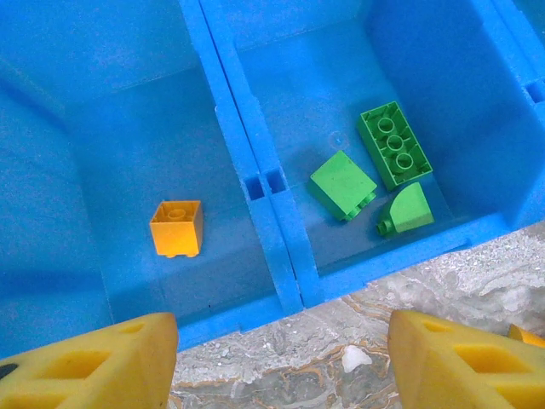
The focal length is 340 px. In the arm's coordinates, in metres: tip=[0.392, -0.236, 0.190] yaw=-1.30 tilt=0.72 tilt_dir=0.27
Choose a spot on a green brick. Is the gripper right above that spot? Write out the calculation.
Green brick: pixel (392, 145)
Where the gripper would land: (281, 313)
Offset right in the picture ≈ 0.089 m
Offset up in the picture ≈ 0.128 m
Picture right, in the arm's axes = (cos(yaw), sin(yaw)) = (cos(-1.30), sin(-1.30)) = (0.267, -0.964)
Picture up, in the arm's axes = (-sin(yaw), cos(yaw)) = (0.964, 0.267)
Move = offset right × picture right + offset up × picture up = 0.089 × (0.267, -0.964) + 0.128 × (0.964, 0.267) = (0.147, -0.052) m
Target = tip + move = (0.392, -0.236) + (0.147, -0.052) = (0.539, -0.288) m
Distance to move = √(0.147² + (-0.052)²) = 0.156 m
Lined up (within 0.02 m)? 0.156 ≥ 0.02, so no
